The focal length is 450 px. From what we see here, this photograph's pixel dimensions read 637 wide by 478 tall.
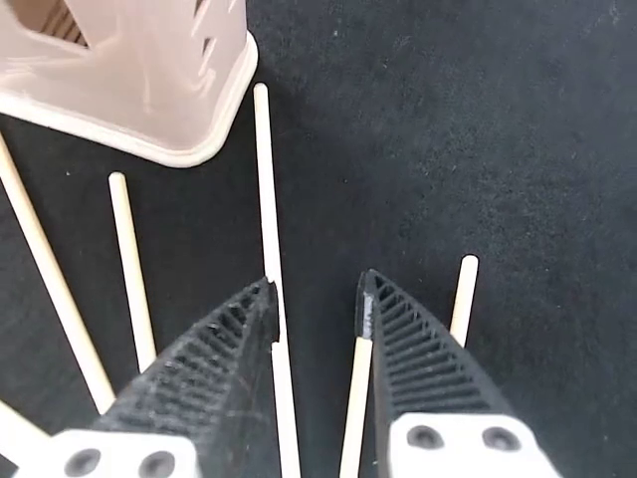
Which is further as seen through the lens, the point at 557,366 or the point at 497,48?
the point at 497,48

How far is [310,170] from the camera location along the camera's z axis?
0.19 m

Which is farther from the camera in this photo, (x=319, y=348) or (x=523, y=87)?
(x=523, y=87)

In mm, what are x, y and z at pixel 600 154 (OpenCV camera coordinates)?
(125, -34, 196)

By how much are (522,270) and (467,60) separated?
0.10 meters

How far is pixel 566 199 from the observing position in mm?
189

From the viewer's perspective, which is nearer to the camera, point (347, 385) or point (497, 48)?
point (347, 385)

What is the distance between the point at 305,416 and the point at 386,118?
125 millimetres

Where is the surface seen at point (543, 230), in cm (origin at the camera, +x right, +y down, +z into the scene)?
(9.4, -0.1, 18.4)

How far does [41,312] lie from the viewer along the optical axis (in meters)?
0.16

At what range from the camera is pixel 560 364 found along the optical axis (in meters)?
0.17

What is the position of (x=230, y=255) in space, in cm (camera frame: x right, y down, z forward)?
(-3.1, 0.9, 17.2)

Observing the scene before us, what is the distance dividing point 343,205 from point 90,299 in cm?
10.1

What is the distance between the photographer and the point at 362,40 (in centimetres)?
20.7

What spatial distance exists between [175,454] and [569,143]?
0.20 metres

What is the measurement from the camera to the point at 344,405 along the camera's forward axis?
0.16 meters

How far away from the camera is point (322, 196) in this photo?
18.2 cm

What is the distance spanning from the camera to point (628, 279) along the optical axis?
7.10 inches

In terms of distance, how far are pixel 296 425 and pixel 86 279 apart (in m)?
0.09

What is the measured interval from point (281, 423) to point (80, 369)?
2.81 inches

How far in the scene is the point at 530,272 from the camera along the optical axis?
0.586 feet
